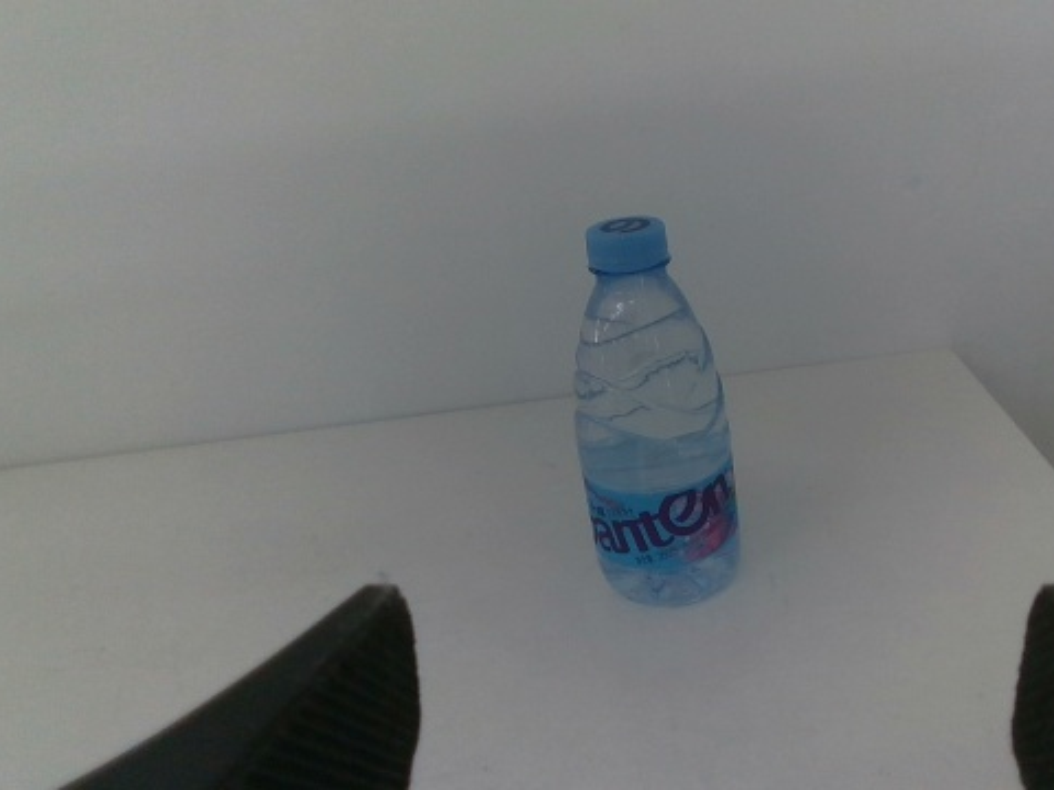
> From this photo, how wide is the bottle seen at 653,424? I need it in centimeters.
6 centimeters
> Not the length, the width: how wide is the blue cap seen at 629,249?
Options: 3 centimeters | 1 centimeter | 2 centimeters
3 centimeters
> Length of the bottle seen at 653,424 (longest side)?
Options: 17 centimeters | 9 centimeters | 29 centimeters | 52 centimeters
17 centimeters
